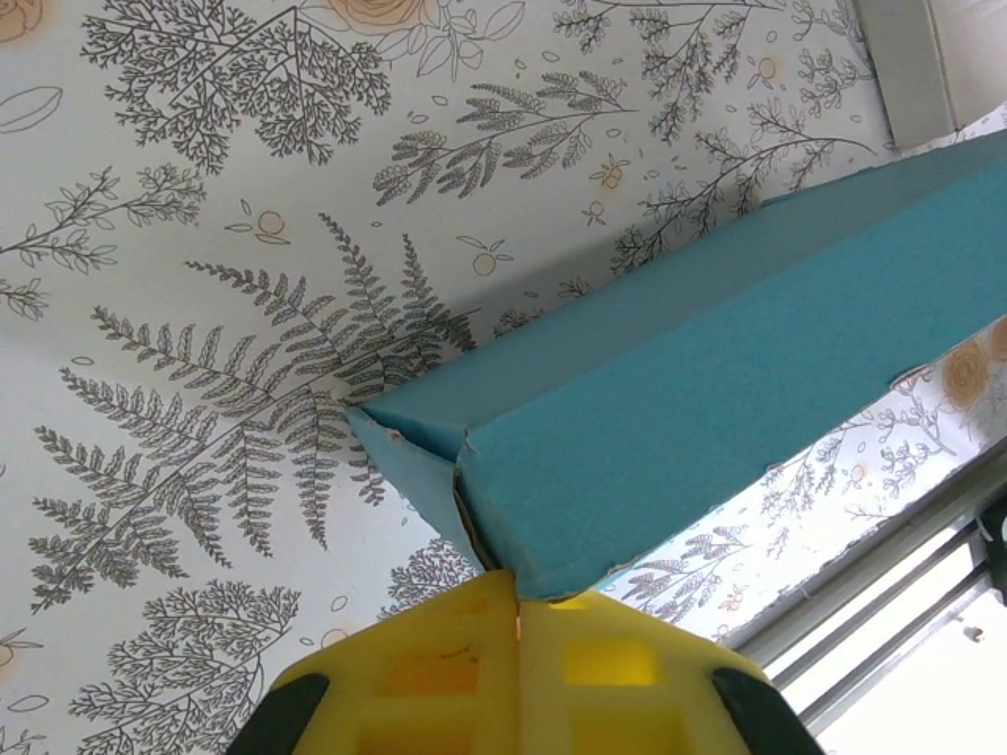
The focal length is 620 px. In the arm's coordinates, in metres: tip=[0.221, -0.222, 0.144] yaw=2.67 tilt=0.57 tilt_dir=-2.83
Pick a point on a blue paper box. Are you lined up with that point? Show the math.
Blue paper box: at (575, 441)
Spot straight below the gripper: (474, 560)
Error right in the image ≈ 0.015 m
Error up in the image ≈ 0.022 m
Image right, in the arm's axes = (cos(yaw), sin(yaw)) = (cos(2.67), sin(2.67)) = (-0.891, 0.454)
Image up, in the arm's axes = (-sin(yaw), cos(yaw)) = (-0.454, -0.891)
Move = error right × image right + error up × image up = 0.015 × (-0.891, 0.454) + 0.022 × (-0.454, -0.891) = (-0.023, -0.013) m
Target = tip + move = (0.221, -0.222) + (-0.023, -0.013) = (0.198, -0.235) m
Length of the move = √((-0.023)² + (-0.013)²) = 0.026 m
Lined up (within 0.02 m)? 0.026 ≥ 0.02, so no
